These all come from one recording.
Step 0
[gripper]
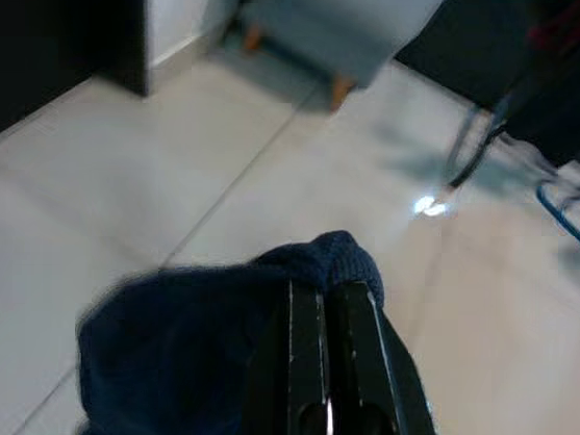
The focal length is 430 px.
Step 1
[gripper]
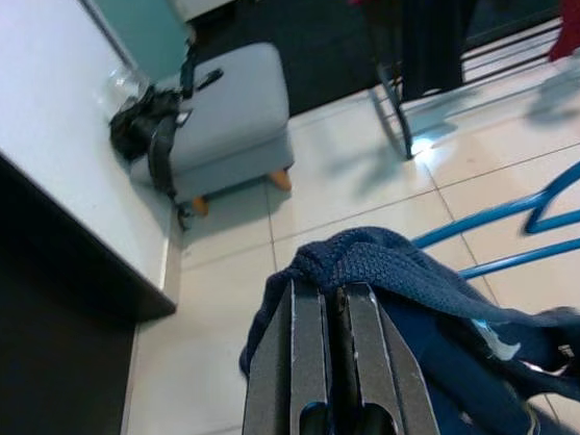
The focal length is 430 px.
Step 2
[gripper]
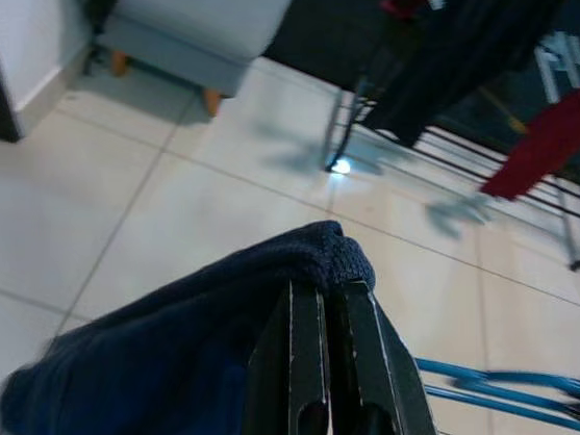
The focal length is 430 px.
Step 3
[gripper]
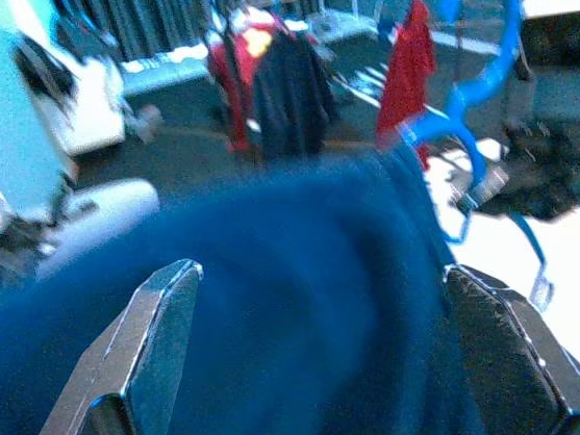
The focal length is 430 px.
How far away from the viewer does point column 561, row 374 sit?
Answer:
Around 67mm.
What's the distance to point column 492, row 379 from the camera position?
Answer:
Around 84mm.
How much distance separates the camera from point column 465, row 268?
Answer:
Around 103mm.
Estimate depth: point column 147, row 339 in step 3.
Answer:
Around 75mm.
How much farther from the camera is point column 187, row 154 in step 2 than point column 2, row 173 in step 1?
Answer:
340mm.
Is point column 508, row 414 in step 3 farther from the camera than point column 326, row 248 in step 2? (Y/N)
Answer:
N.
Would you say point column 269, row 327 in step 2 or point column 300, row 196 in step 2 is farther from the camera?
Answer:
Point column 300, row 196 in step 2.
